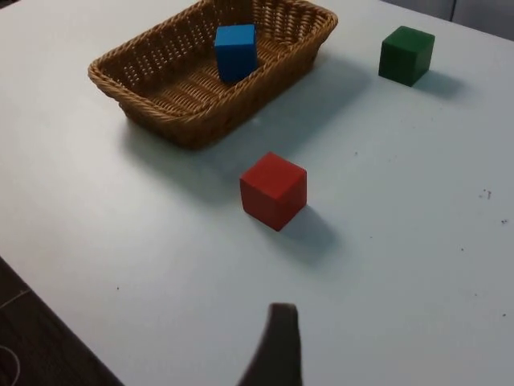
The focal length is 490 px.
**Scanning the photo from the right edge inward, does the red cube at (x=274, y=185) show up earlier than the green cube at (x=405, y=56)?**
No.

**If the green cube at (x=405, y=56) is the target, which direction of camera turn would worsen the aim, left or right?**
Left.

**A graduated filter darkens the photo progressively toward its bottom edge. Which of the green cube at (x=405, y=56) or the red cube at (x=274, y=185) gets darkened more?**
The red cube.

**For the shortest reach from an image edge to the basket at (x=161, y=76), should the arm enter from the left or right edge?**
Left.

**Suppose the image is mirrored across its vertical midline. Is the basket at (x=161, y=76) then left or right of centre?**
Right.

